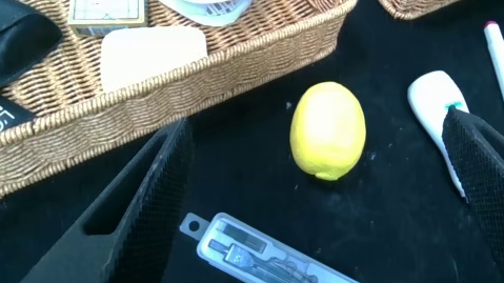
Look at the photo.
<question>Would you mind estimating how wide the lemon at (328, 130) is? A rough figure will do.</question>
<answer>6 centimeters</answer>
